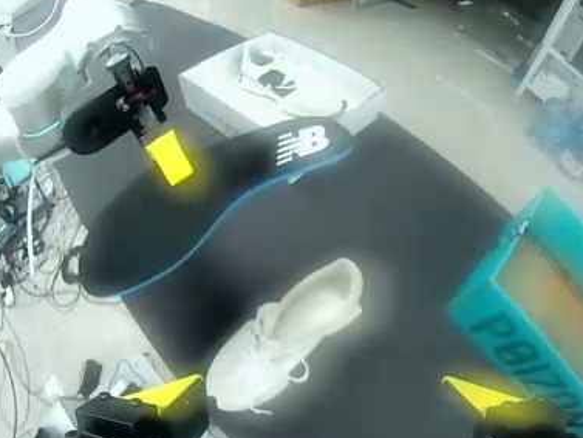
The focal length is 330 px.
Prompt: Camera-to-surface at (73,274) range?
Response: 135.6 cm

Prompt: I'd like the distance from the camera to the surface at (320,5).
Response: 282.9 cm

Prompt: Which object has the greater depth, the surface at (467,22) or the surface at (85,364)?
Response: the surface at (467,22)

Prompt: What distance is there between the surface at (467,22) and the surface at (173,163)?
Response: 409.0 cm

